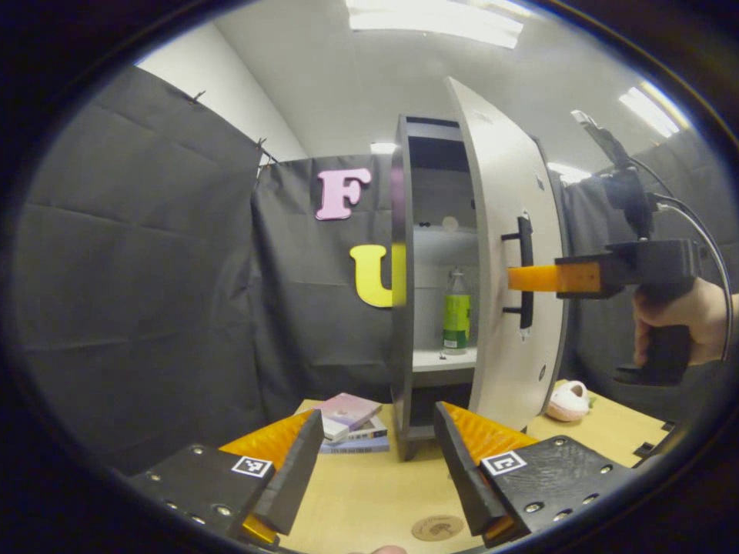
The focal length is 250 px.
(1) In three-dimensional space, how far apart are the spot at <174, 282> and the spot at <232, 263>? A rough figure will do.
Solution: Around 34 centimeters
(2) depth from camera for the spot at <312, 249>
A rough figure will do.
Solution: Around 116 centimeters
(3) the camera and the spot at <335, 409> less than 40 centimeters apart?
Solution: No
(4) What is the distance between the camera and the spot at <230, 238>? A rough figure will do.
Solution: Around 100 centimeters
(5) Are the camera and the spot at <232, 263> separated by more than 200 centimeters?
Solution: No
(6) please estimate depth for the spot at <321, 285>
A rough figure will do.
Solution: Around 112 centimeters
